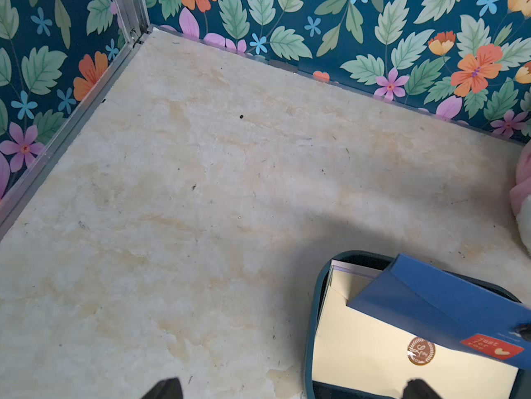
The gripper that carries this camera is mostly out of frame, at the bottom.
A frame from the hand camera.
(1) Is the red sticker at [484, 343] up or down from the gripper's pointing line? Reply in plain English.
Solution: In the gripper's frame, pointing straight at the red sticker at [484, 343] requires the gripper to move down.
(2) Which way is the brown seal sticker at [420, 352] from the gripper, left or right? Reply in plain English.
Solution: Aligning the TCP with the brown seal sticker at [420, 352] requires a shift to the right.
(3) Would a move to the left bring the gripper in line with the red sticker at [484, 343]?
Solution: No
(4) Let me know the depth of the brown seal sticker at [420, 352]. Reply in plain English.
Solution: The brown seal sticker at [420, 352] sits 278 mm from the camera.
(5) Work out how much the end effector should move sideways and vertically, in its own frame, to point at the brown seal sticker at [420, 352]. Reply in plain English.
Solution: In the end effector's frame, pointing the fingers straight at the brown seal sticker at [420, 352] calls for a shift of 124 mm right and 135 mm down.
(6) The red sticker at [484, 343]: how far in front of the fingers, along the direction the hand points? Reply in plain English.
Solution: Along the tool axis, the red sticker at [484, 343] sits beyond the tool tip by 94 mm.
